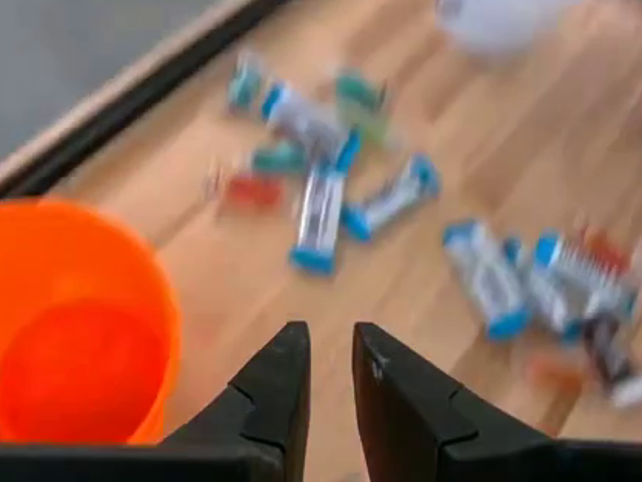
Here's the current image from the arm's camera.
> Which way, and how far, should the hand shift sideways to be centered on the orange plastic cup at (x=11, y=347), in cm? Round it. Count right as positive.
-20
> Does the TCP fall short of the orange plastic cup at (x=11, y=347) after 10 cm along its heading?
yes
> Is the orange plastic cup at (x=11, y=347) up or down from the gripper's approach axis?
down
